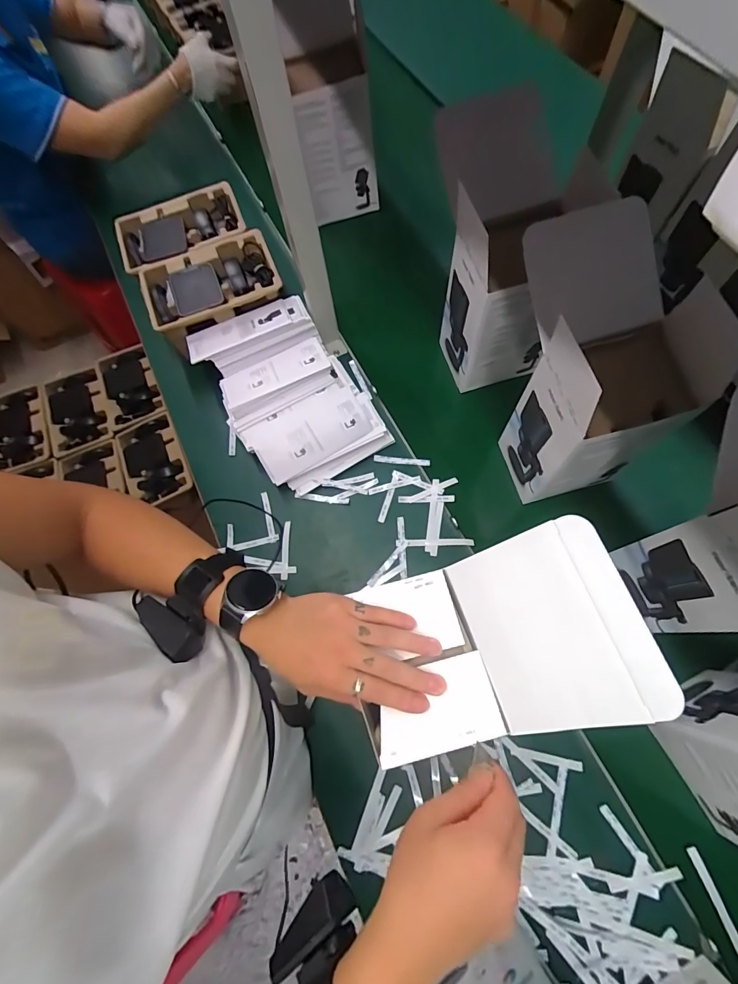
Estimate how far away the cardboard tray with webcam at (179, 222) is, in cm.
76.5
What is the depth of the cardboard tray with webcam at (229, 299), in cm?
72.0
